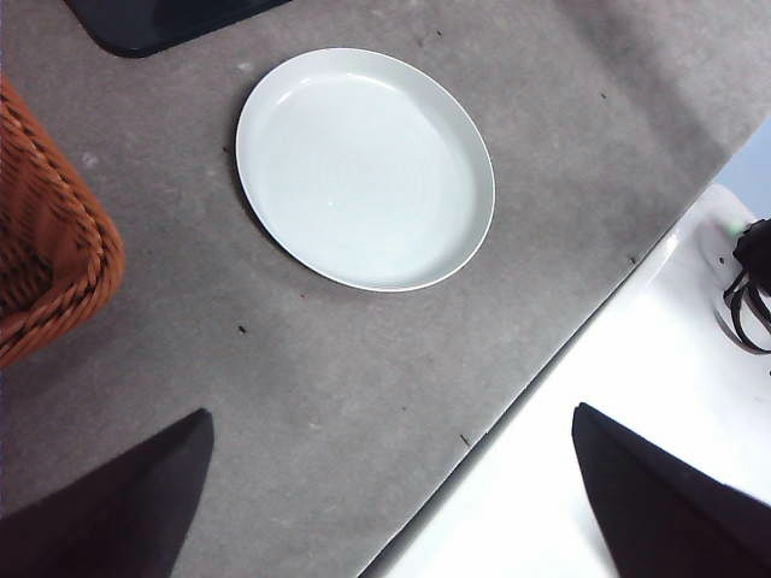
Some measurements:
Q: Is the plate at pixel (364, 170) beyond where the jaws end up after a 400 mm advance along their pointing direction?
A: no
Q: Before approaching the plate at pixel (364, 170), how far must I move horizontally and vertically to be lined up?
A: 23 mm left / 14 mm up
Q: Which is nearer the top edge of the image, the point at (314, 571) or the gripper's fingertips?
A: the gripper's fingertips
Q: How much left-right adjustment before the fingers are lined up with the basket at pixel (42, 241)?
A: 184 mm left
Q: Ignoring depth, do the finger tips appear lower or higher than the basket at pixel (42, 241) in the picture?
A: lower
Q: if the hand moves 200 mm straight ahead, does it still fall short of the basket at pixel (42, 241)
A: no
